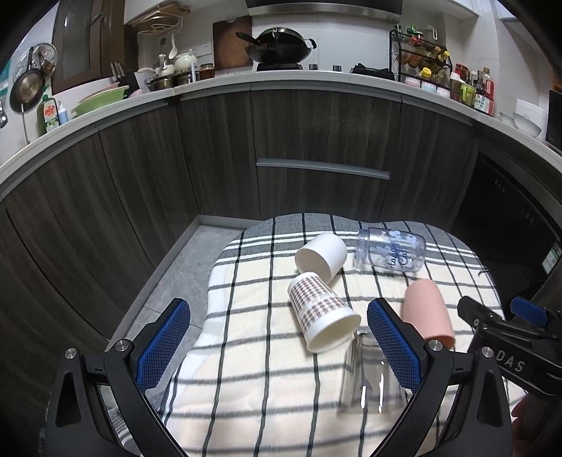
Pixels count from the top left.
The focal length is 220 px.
- What's the distance from my viewpoint to the point at (201, 217)?
- about 49.1 inches
- What's the distance from my viewpoint to the point at (338, 197)?
- about 37.9 inches
- What's the distance from my viewpoint to the point at (135, 345)?
- about 2.5 inches
- What's the distance from my viewpoint to the point at (220, 147)?
- about 36.3 inches
- What's the distance from my viewpoint to the point at (427, 291)?
- about 9.7 inches
- What's the distance from my viewpoint to the point at (309, 211)?
- about 41.4 inches
- How far off is the point at (311, 97) from whoever took this picture?
- about 27.5 inches
